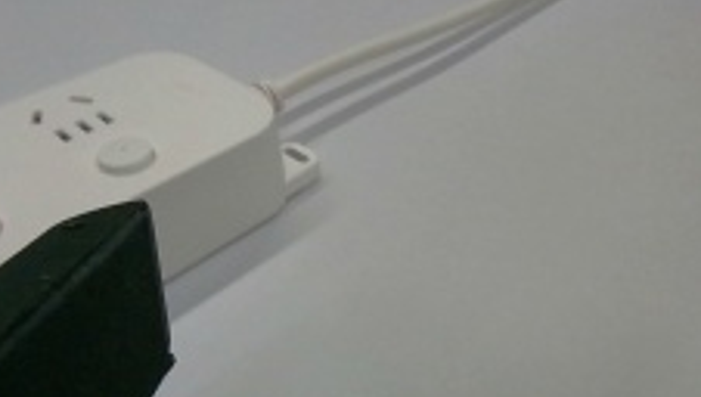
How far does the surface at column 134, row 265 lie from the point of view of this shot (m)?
0.090 metres or so.

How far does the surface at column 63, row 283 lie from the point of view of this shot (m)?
0.078 metres or so.

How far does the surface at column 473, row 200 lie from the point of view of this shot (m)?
0.217 metres or so.

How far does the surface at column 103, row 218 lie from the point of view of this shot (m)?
0.093 metres or so.

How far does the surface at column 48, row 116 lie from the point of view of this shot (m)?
0.202 metres or so.

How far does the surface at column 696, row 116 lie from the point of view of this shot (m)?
0.258 metres or so.

